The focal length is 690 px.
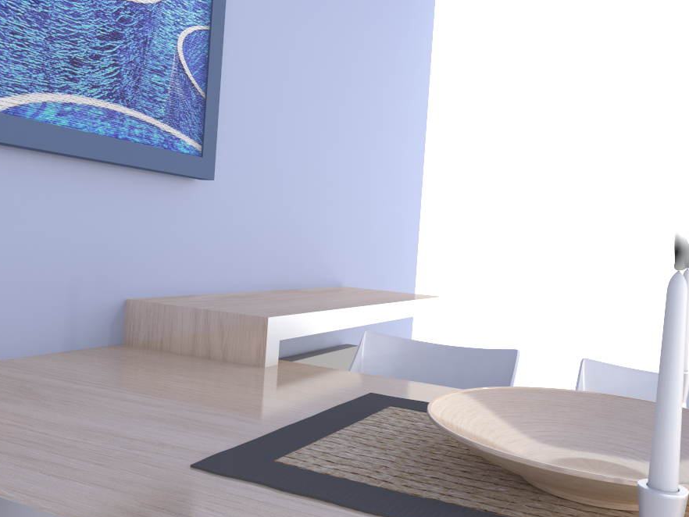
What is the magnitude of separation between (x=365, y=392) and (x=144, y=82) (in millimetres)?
985

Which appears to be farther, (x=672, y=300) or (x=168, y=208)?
(x=168, y=208)

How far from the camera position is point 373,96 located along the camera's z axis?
3186 millimetres

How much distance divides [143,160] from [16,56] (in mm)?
420

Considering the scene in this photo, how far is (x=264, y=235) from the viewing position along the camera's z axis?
2.47m

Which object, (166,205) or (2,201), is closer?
(2,201)

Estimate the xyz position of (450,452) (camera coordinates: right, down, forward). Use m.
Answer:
(0.16, 0.30, 1.08)

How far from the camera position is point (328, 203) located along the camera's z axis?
9.43 feet

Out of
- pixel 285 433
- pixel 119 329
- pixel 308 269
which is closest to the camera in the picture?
pixel 285 433

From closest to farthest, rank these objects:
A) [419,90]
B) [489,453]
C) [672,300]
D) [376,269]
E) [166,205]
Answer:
[672,300]
[489,453]
[166,205]
[376,269]
[419,90]

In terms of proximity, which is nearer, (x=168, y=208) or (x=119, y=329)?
(x=119, y=329)

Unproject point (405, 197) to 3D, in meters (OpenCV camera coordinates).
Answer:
(0.32, -0.32, 3.62)

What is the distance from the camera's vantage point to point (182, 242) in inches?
81.9

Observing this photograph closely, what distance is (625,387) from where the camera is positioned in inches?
66.0

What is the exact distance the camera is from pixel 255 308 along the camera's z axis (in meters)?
1.86

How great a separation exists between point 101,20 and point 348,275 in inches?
66.2

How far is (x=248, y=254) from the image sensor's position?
2391 mm

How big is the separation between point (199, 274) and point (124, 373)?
685 millimetres

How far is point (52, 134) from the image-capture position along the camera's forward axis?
1556 mm

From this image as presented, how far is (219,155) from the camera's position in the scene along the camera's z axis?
221 centimetres

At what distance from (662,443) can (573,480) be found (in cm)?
20

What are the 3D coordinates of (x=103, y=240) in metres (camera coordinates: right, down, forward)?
(-0.63, -0.05, 1.81)

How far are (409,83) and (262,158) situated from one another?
141 centimetres
